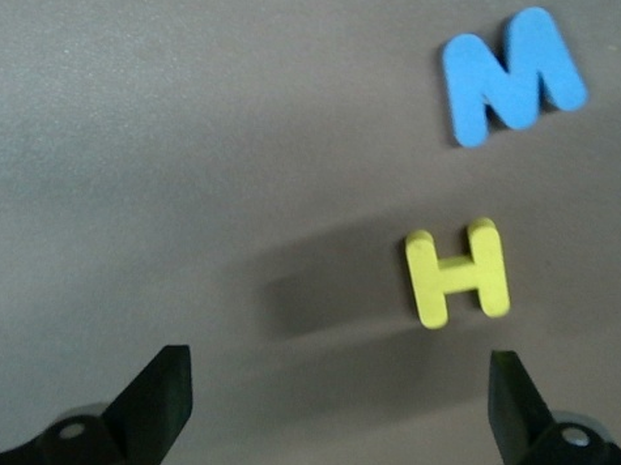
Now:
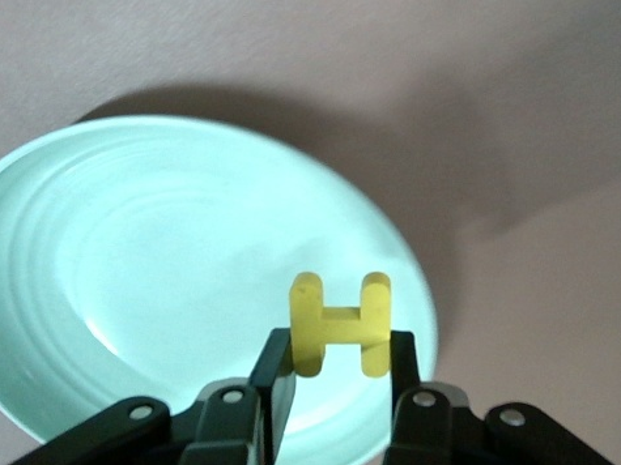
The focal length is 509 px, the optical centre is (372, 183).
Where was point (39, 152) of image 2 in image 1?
out of view
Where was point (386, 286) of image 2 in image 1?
moved
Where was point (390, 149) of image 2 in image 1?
out of view
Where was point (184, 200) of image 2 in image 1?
out of view
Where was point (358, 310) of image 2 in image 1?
moved
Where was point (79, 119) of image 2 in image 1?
out of view
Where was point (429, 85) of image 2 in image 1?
out of view
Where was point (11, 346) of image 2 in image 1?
out of view
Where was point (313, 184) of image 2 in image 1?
out of view
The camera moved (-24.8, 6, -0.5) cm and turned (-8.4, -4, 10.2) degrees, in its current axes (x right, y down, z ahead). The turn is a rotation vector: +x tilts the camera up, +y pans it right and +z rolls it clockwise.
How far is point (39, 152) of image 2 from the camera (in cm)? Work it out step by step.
Same point in image 1: out of view, so can't triangulate
Estimated depth ≈ 17.5 cm
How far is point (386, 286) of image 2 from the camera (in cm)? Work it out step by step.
Same point in image 1: it moved, so can't triangulate
Estimated depth ≈ 14.4 cm
